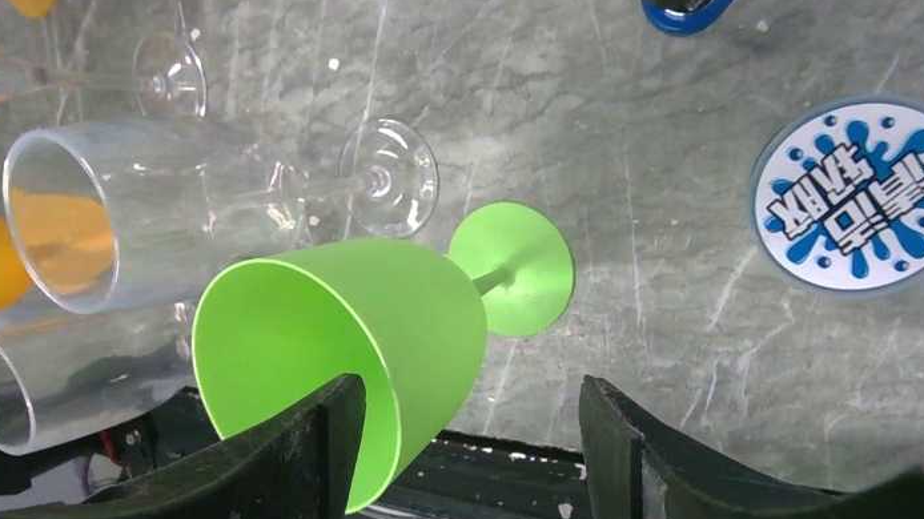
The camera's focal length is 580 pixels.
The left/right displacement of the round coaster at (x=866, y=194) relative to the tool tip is five inches to the right.
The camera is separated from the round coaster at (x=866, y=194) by seven inches.
